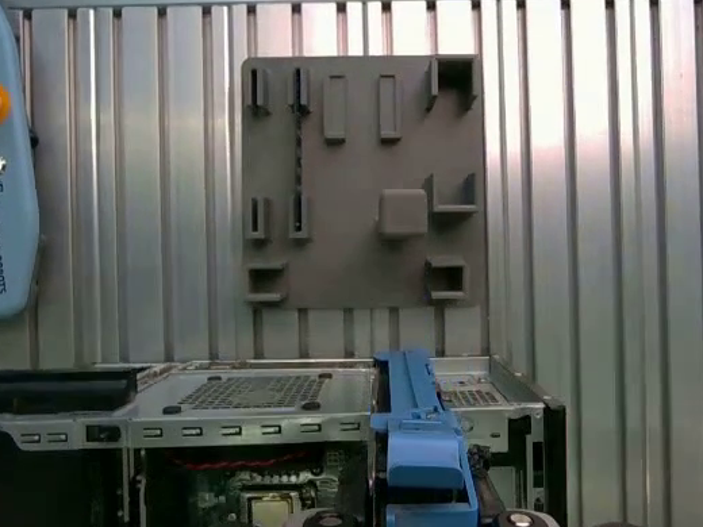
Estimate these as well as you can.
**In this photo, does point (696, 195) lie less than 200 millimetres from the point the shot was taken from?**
Nope

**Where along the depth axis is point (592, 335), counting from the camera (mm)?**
457

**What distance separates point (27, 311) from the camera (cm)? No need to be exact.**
48

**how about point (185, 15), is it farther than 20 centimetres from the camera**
Yep

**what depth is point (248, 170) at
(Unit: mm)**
464

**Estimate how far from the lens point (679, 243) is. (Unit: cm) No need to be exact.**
45

